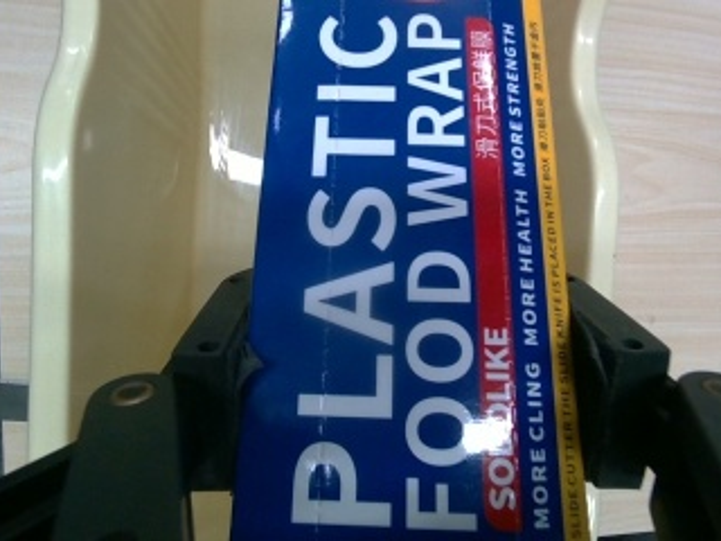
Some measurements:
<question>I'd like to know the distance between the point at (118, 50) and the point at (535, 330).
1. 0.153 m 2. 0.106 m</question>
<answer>1</answer>
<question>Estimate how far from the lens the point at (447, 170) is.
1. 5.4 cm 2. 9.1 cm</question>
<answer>2</answer>
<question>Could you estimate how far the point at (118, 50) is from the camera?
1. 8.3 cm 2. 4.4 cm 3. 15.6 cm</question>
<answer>3</answer>
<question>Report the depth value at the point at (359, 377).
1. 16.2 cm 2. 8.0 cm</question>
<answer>2</answer>
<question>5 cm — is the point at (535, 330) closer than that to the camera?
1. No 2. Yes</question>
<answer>1</answer>
